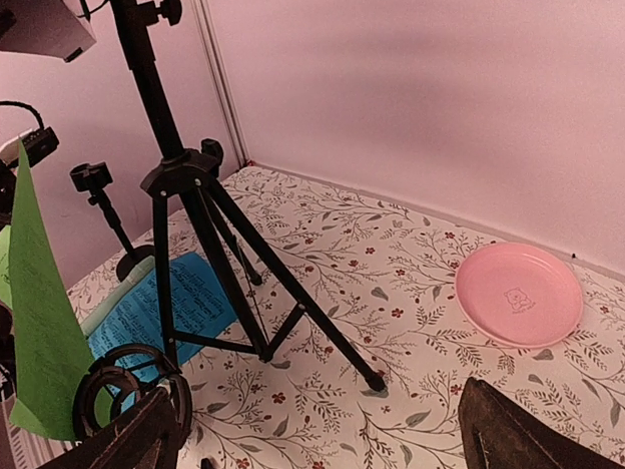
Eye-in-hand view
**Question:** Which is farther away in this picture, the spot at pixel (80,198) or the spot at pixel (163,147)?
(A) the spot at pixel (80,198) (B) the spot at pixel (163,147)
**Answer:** A

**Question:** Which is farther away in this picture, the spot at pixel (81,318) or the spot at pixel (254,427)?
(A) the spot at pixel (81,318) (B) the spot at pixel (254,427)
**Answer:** A

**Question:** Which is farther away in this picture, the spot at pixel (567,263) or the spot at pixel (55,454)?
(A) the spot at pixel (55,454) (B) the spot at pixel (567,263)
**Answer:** B

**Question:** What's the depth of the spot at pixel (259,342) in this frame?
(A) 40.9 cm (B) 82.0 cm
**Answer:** A

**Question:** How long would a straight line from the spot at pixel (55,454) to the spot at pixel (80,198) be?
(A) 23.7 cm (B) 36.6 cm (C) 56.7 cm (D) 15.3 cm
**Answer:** C

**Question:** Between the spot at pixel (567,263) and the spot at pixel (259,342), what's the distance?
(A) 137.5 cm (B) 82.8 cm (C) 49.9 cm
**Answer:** C

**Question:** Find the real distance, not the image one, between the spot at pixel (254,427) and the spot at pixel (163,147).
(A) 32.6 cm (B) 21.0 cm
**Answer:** A

